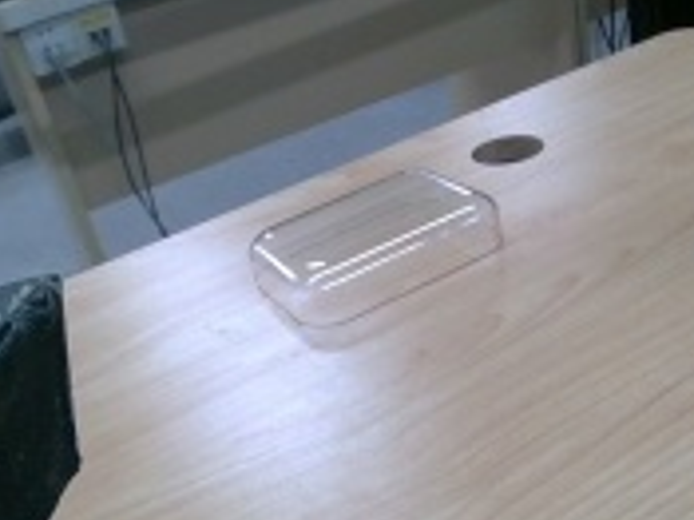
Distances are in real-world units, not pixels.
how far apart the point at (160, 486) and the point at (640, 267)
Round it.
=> 26 cm
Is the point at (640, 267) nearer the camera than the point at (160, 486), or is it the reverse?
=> the point at (160, 486)
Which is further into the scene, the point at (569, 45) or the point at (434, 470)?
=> the point at (569, 45)
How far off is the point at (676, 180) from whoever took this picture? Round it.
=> 53 cm
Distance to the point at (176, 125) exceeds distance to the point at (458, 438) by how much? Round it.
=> 88 cm
